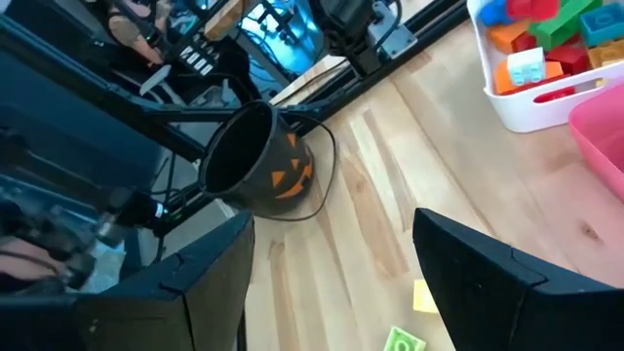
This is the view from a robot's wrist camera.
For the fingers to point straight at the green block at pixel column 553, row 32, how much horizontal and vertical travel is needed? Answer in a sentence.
Adjust 25.3 centimeters right and 7.8 centimeters up.
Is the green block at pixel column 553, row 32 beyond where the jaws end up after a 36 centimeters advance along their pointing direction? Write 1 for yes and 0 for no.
0
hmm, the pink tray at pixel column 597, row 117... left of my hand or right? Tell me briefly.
Right, no doubt.
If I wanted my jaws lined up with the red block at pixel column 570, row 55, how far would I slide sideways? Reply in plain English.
Roughly 27.5 centimeters right for the red block at pixel column 570, row 55.
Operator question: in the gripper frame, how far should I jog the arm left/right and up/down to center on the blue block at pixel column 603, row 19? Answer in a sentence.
In the gripper frame, pointing the fingers straight at the blue block at pixel column 603, row 19 calls for a shift of 29.6 centimeters right and 8.9 centimeters up.
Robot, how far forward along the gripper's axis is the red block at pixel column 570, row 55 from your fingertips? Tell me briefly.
Around 27.5 centimeters to go.
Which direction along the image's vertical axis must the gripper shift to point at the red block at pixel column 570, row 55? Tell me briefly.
Needs to go up.
